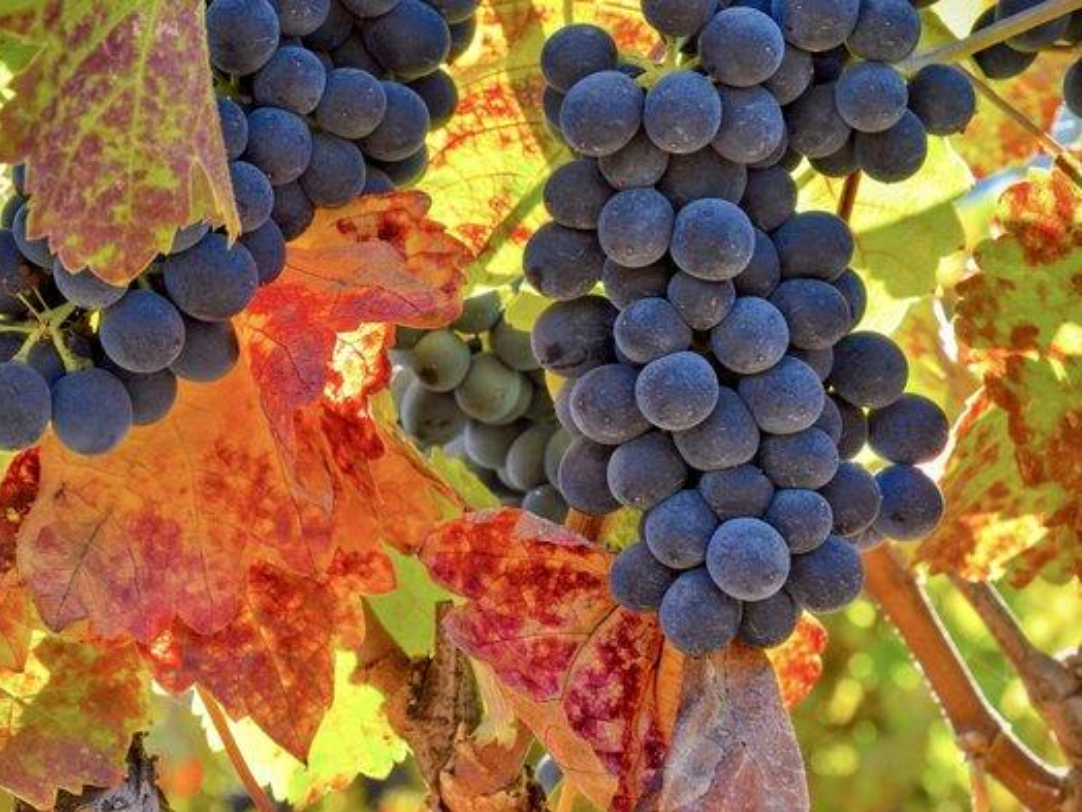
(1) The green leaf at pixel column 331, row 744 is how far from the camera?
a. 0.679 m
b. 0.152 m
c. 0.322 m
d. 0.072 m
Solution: a.
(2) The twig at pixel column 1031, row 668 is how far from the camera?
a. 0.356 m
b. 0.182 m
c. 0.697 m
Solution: c.
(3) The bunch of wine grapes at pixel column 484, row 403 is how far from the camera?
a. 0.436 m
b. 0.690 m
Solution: b.
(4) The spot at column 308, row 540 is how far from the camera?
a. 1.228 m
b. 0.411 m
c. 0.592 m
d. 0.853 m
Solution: c.
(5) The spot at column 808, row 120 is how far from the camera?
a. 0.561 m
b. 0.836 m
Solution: a.
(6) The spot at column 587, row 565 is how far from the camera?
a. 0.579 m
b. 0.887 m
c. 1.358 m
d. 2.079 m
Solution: a.
